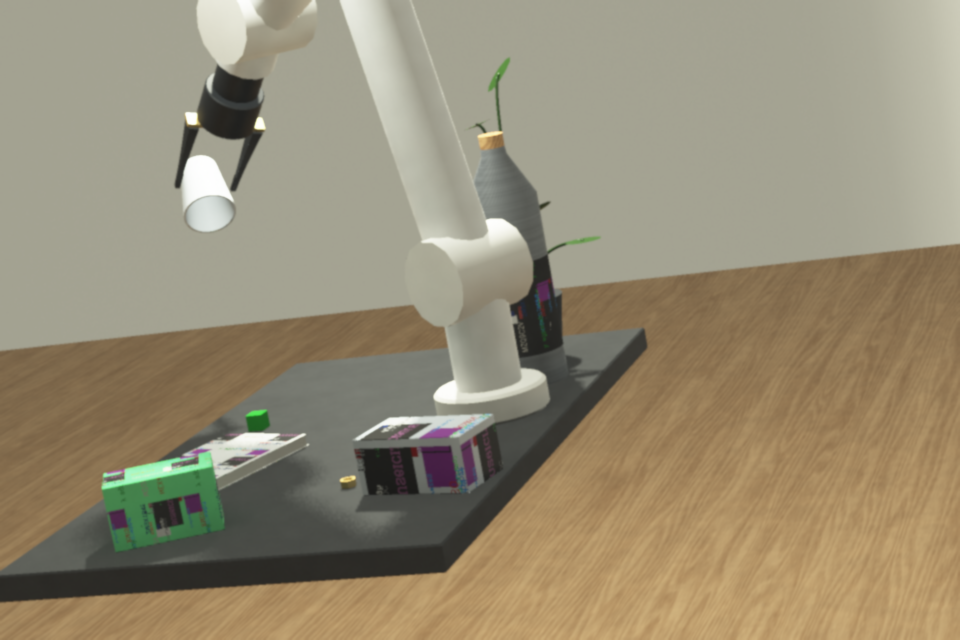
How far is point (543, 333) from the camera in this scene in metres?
2.673

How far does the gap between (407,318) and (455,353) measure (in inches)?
184.87

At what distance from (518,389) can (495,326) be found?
0.078m

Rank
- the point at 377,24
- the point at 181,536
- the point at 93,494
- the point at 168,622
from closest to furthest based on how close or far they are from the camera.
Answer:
the point at 181,536 → the point at 377,24 → the point at 168,622 → the point at 93,494

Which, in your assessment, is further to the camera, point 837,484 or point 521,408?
point 837,484

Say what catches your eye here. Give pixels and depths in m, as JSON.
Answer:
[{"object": "cup", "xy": [205, 197], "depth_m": 2.964}]

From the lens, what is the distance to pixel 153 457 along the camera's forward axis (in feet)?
19.664

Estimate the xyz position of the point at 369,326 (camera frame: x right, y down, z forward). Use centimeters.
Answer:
(-36.5, 2.1, 723.6)

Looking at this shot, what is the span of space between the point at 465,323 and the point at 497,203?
0.176 meters

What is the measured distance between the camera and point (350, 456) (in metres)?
2.517

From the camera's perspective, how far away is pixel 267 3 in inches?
104.79

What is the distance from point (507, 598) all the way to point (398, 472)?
2.052m

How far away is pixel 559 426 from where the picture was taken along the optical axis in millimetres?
2516

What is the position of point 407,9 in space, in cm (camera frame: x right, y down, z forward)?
(-8.4, -36.0, 253.8)

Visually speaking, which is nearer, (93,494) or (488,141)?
(488,141)

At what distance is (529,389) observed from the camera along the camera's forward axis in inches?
100.21

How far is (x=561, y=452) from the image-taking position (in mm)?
5304

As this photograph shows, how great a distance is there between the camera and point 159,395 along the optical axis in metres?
6.766
